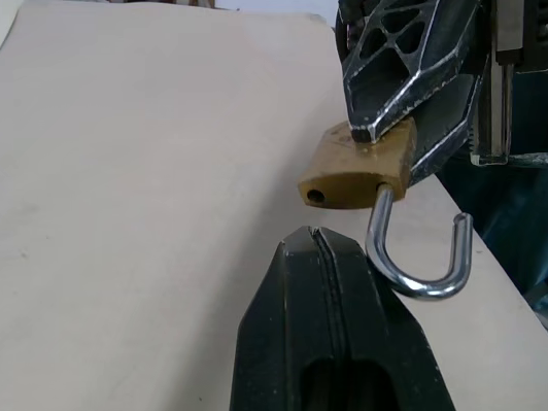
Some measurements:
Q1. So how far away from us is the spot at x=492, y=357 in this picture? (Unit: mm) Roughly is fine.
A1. 220

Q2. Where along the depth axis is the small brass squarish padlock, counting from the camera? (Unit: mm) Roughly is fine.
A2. 82

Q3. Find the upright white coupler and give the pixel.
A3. Upright white coupler not found

